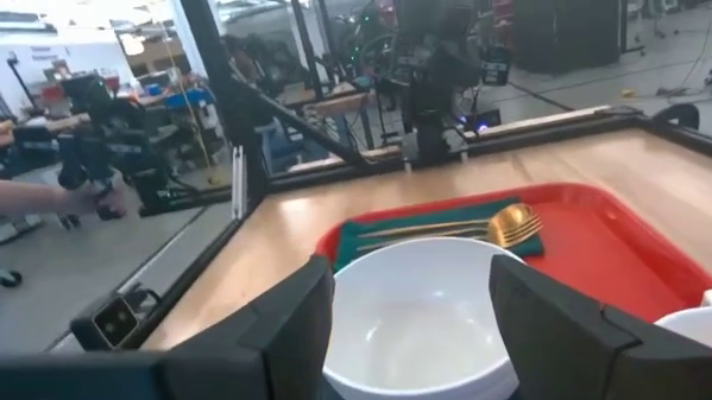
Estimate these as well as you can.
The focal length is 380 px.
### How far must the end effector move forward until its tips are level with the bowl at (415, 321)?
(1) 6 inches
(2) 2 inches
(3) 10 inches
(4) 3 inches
1

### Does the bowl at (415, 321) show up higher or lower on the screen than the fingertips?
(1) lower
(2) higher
1

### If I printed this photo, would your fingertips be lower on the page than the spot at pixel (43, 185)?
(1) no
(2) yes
2

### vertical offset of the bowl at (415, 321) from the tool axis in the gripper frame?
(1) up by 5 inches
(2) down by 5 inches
2

